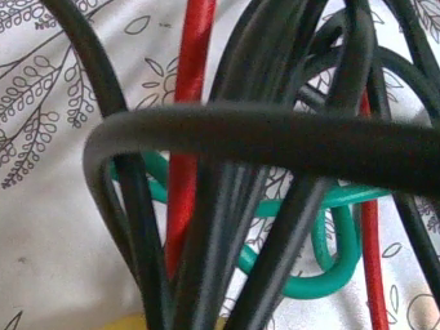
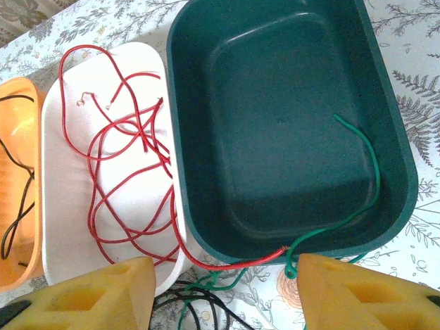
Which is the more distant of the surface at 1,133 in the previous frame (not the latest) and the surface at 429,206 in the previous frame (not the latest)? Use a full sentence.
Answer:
Looking at the surface at 1,133 in the previous frame (not the latest) and the surface at 429,206 in the previous frame (not the latest), the one further back is the surface at 429,206 in the previous frame (not the latest).
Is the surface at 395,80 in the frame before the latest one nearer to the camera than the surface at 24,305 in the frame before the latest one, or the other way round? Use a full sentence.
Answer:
Of the surface at 395,80 in the frame before the latest one and the surface at 24,305 in the frame before the latest one, the one nearer the lens is the surface at 24,305 in the frame before the latest one.
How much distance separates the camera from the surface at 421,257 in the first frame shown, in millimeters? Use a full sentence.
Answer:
Relative to the camera, the surface at 421,257 in the first frame shown sits at a depth of 108 millimeters.
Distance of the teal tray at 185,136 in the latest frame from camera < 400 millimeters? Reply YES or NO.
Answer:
YES
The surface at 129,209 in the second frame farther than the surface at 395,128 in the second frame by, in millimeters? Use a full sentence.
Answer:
The difference in camera distance, the surface at 129,209 in the second frame minus the surface at 395,128 in the second frame, is 143 millimeters.
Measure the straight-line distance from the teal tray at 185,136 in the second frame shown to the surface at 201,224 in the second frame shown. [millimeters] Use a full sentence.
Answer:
The actual distance between the teal tray at 185,136 in the second frame shown and the surface at 201,224 in the second frame shown is close to 77 millimeters.
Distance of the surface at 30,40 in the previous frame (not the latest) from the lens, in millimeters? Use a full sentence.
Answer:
Measured from the camera, the surface at 30,40 in the previous frame (not the latest) is 101 millimeters away.
